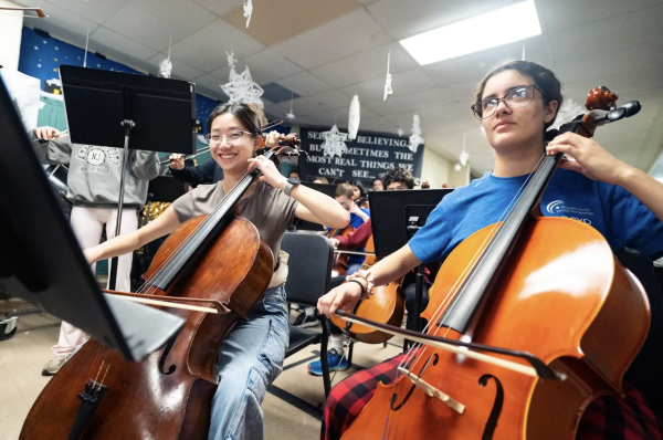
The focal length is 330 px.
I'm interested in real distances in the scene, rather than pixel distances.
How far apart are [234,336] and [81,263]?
0.78m

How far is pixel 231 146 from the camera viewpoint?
131 cm

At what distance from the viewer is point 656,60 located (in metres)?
3.41

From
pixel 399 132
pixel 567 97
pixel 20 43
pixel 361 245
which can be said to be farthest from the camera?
pixel 399 132

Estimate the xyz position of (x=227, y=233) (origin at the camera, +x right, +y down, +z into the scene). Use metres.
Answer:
(-0.35, 0.05, 1.10)

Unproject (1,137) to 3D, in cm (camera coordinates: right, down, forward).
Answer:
(-35, -9, 34)

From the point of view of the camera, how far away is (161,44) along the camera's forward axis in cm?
379

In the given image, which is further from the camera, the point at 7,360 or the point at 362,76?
the point at 362,76

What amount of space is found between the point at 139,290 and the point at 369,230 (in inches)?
76.0

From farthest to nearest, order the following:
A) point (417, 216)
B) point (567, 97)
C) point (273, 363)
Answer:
point (567, 97), point (417, 216), point (273, 363)

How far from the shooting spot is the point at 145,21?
11.0 ft

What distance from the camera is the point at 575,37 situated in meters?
3.13

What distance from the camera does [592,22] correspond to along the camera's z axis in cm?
291

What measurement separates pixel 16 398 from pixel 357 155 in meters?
5.68

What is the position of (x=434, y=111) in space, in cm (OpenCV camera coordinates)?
(166, -175, 521)

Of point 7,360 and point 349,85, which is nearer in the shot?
point 7,360

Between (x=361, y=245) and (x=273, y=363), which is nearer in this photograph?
(x=273, y=363)

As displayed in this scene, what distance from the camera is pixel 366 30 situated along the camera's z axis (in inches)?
129

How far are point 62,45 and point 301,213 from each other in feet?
14.1

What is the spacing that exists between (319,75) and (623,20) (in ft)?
10.2

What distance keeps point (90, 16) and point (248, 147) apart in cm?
341

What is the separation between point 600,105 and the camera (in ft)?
2.79

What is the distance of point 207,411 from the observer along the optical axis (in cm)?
82
